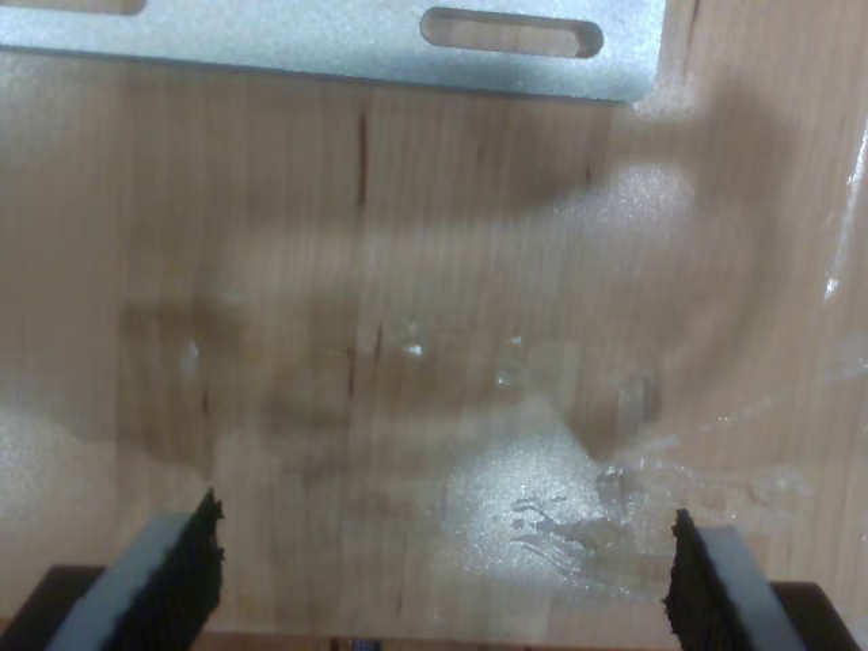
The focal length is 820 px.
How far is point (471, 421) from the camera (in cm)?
17.0
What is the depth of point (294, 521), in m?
0.17
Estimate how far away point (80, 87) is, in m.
0.15
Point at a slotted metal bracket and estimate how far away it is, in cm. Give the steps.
Pixel: (339, 48)
Edge pixels: (33, 51), (658, 51)
Size in pixels = 658 - 33 = 625 px
Actual size: about 11.2 cm
Depth = focal length * actual size / size in pixels = 820 * 11.2 / 625 = 14.7 cm
